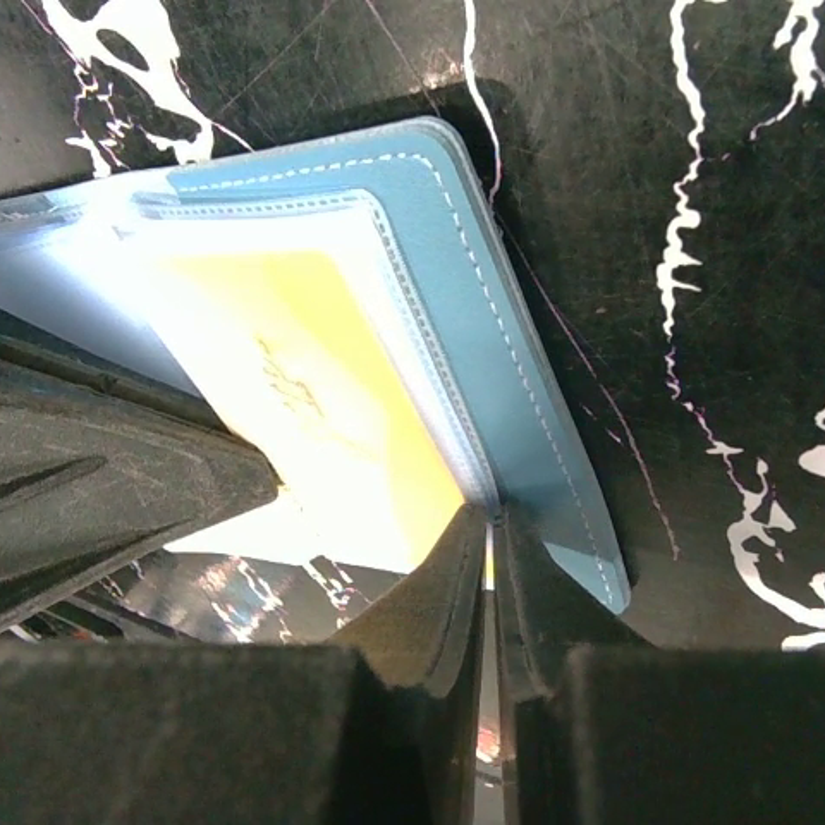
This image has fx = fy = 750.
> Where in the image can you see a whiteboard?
I can't tell, because I don't see any whiteboard.
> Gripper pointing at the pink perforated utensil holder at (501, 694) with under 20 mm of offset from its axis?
I can't see the pink perforated utensil holder here.
> Point to the open card holder, then give the depth in mm.
(482, 325), 115 mm
